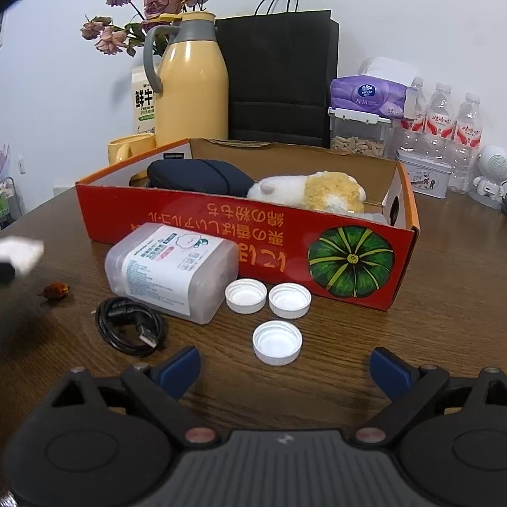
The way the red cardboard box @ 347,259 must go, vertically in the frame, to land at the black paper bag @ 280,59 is up.
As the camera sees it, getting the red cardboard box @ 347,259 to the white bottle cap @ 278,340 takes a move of 4.7 cm left, 5.1 cm down and 2.0 cm back.
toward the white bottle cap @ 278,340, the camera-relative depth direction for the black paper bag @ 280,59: closer
